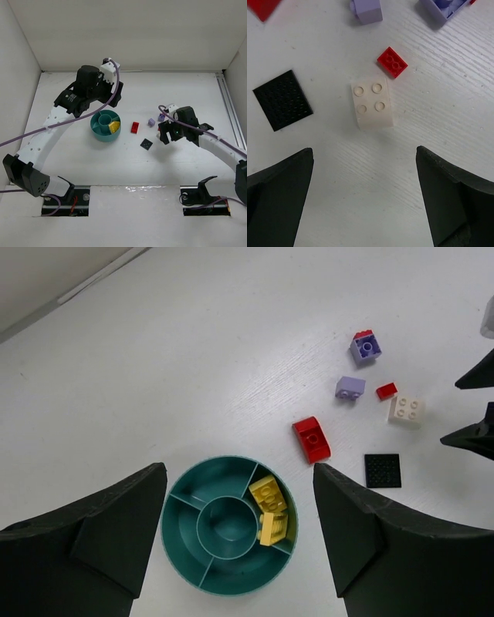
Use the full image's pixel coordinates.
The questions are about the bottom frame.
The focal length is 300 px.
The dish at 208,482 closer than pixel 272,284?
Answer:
Yes.
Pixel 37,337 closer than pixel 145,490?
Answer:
No.
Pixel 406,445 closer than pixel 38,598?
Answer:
No.
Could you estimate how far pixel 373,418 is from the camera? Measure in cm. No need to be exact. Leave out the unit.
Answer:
43
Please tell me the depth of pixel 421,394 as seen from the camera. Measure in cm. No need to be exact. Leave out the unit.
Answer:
44
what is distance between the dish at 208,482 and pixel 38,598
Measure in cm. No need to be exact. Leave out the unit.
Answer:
34
